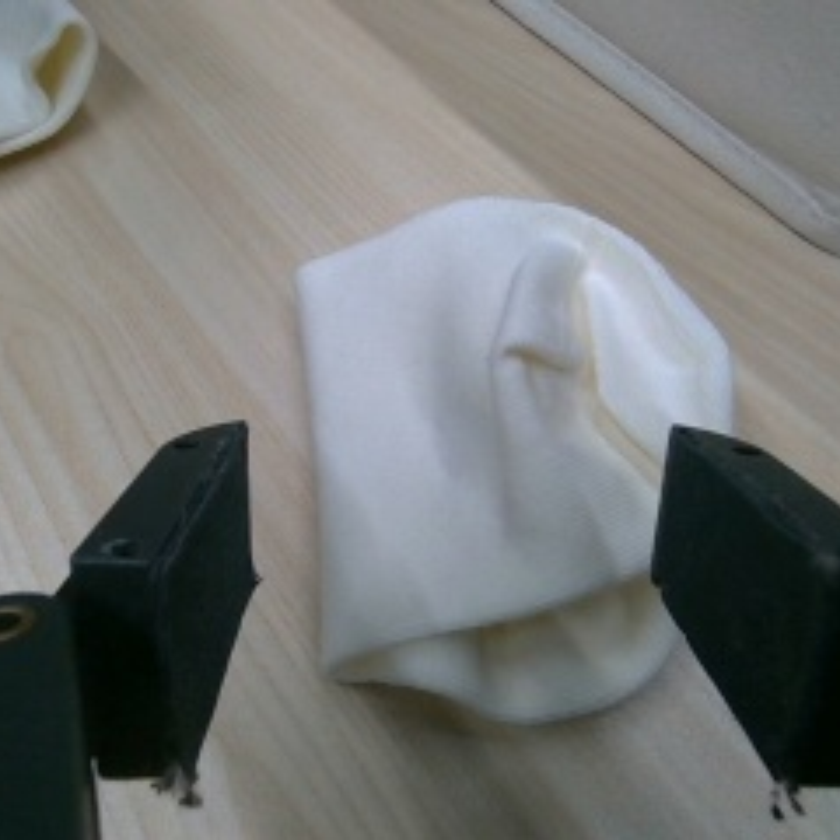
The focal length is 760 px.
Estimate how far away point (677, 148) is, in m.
0.194
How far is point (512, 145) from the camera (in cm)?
19.7
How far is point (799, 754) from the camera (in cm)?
7.1
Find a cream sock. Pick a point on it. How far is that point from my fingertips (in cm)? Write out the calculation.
Where the fingertips would meet: at (440, 464), depth ≈ 11.2 cm
Cream sock: at (495, 509), depth ≈ 12.3 cm
Forward = object depth - fingertip depth = 12.3 - 11.2 = 1.1 cm
Right of the fingertips ≈ 1.0 cm
Down from the fingertips ≈ 0.8 cm
Distance = sqrt(forward^2 + right^2 + down^2) = sqrt(1.1^2 + 1.0^2 + 0.8^2) = 1.7 cm
